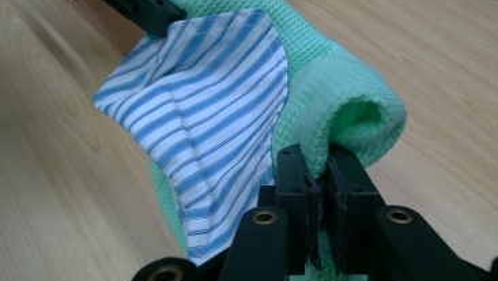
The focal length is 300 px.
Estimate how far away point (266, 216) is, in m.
0.072
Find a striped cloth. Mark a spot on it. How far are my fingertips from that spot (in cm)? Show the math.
Where the fingertips would meet: pixel (311, 171), depth ≈ 11.2 cm
Striped cloth: pixel (193, 93), depth ≈ 13.9 cm
Ahead = object depth − fingertip depth = 13.9 − 11.2 = 2.7 cm
Right of the fingertips ≈ -5.3 cm
Down from the fingertips ≈ -3.5 cm
Total distance = √(ahead² + right² + down²) = √(2.7² + (-5.3)² + (-3.5)²) = 6.9 cm
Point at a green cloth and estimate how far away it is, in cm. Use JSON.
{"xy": [343, 111], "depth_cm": 10.0}
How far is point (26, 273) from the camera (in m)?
0.205
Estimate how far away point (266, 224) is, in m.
0.068
